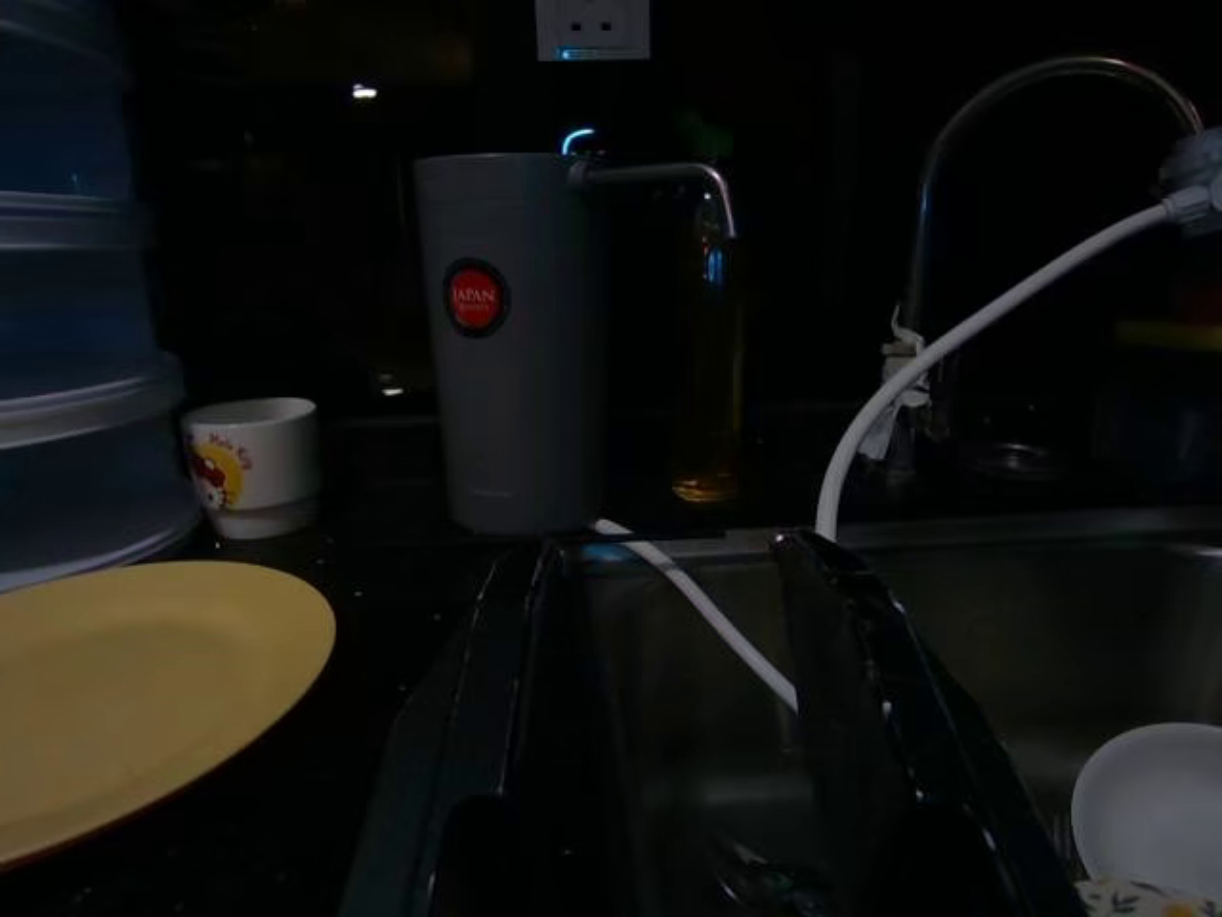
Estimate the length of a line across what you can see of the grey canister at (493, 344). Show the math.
Physical span ≈ 11.0 cm
Edge pixels: (433, 350), (602, 334)
Span in the image = sqrt((602 - 433)^2 + (350 - 334)^2) = 170 px
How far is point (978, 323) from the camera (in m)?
0.473
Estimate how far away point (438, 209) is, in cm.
46.9
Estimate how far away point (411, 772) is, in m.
0.067
